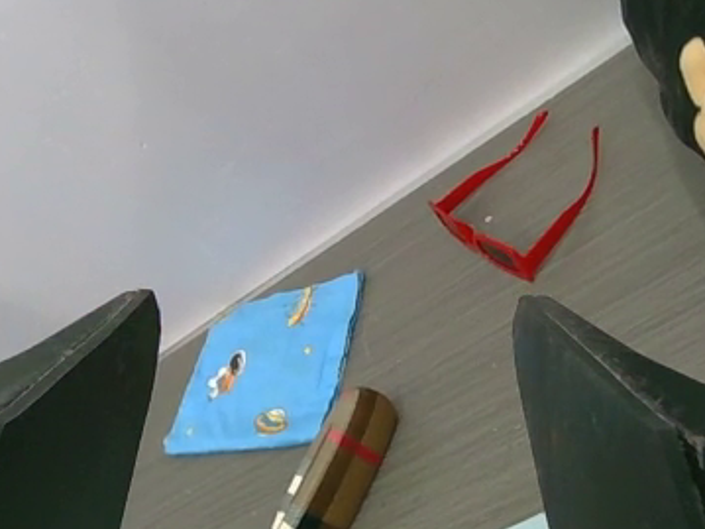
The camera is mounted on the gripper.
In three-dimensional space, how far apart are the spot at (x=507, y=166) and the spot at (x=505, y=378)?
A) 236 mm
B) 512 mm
A
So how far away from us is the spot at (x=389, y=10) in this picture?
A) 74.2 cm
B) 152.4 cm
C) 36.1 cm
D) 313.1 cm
A
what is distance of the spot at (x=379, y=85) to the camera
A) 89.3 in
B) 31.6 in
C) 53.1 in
B
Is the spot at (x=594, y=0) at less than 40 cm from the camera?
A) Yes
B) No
B
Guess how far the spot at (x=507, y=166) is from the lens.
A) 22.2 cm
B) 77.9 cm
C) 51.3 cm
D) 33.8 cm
B
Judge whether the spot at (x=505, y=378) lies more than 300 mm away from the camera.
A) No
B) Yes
B
